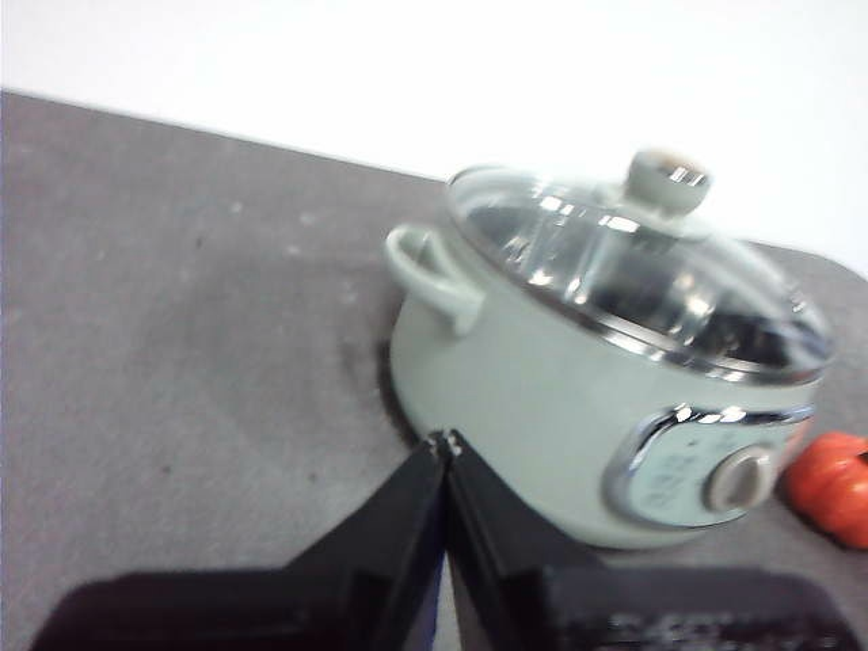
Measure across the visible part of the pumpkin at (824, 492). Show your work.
Actual span ~ 6.8 cm
Edge pixels: (824, 434), (824, 532)
Span in the image = 532 - 434 = 98 px
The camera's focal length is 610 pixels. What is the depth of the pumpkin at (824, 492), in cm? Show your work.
Distance = focal length * actual span / span in the image = 610 * 6.8 / 98 = 42.3 cm
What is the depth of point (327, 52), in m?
0.722
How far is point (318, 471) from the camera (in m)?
0.342
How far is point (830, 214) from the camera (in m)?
1.103
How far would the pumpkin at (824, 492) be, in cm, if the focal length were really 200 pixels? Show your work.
Distance = focal length * actual span / span in the image = 200 * 6.8 / 98 = 13.9 cm
